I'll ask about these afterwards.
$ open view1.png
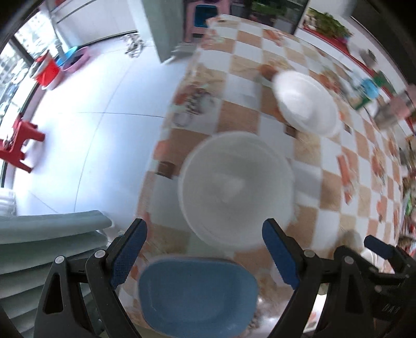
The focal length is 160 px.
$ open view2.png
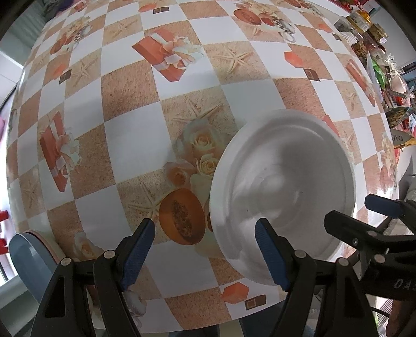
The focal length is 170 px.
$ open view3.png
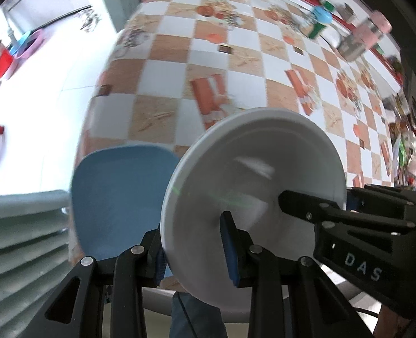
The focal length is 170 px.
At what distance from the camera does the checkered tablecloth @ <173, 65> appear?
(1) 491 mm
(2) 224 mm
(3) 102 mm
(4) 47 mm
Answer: (2)
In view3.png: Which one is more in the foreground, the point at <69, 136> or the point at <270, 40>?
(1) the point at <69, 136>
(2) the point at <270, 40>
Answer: (2)
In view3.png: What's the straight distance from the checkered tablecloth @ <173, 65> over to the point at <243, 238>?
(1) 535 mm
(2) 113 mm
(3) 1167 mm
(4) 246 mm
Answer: (4)
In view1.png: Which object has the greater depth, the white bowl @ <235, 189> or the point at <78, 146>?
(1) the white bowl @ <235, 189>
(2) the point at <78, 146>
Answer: (2)
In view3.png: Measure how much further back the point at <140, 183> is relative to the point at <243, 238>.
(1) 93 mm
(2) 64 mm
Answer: (1)
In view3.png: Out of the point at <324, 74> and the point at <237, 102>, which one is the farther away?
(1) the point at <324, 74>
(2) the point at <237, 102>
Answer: (1)
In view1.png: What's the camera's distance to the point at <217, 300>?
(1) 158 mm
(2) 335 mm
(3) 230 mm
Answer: (1)
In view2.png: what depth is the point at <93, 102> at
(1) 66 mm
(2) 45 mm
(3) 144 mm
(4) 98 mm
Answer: (3)
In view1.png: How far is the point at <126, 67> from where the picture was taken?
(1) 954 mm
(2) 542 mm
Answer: (1)
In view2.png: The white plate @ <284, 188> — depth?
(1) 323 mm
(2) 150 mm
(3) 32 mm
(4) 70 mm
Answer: (2)
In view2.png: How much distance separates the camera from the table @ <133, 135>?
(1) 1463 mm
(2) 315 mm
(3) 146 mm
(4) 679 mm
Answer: (3)
